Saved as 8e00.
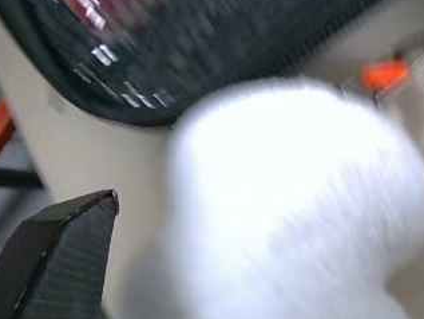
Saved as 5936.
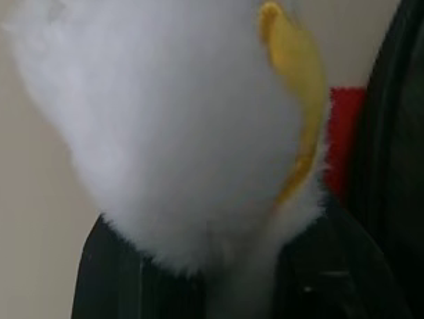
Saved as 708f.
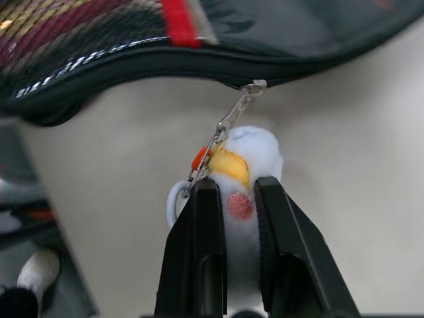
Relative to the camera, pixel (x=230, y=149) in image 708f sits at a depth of 0.091m.
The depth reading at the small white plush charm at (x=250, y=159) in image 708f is 0.088m.
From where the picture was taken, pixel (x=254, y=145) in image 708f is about 0.091m away.
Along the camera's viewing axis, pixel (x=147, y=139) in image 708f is 0.162m out.
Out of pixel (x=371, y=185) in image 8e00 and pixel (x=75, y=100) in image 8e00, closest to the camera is pixel (x=371, y=185) in image 8e00.
